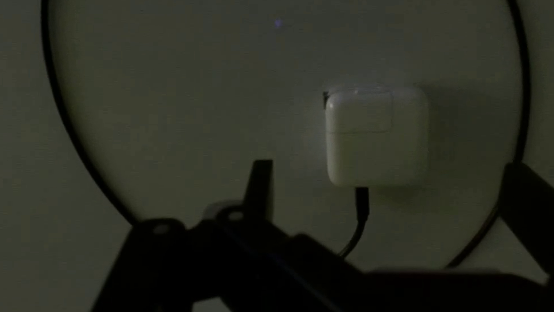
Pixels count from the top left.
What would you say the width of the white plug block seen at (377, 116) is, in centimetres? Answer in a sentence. A gripper closing on the white plug block seen at (377, 116) needs an opening of about 4.5 centimetres.
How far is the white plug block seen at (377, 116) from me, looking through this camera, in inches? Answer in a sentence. The depth of the white plug block seen at (377, 116) is 7.2 inches.
